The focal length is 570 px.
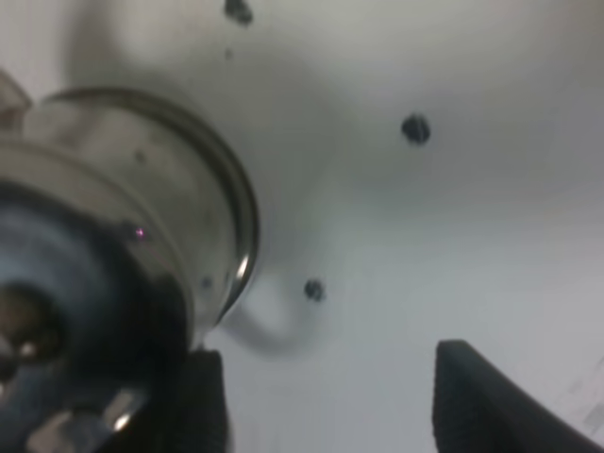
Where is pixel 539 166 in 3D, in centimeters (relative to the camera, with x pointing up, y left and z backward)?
(2.2, -8.5, -20.9)

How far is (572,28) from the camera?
0.645ft

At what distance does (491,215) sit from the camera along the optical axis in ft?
0.70

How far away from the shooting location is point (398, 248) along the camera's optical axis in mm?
215

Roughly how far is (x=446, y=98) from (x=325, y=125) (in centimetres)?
4.3

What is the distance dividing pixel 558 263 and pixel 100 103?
0.17 metres

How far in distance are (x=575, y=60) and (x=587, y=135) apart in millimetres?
27

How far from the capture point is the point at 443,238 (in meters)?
0.21

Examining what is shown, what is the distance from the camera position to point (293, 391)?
22.8cm

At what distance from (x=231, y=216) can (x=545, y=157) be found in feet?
0.37

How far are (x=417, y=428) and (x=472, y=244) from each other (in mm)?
80

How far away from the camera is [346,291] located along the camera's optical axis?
21.8cm

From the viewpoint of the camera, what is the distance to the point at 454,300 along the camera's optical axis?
0.725 ft

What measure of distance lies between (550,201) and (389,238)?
0.06m

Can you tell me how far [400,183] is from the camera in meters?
0.21

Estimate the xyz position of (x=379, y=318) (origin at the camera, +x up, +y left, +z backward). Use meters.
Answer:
(-0.035, -0.029, -0.222)

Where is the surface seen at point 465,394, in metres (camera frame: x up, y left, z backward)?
(-0.030, -0.029, -0.104)

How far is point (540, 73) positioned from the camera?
20.0 cm
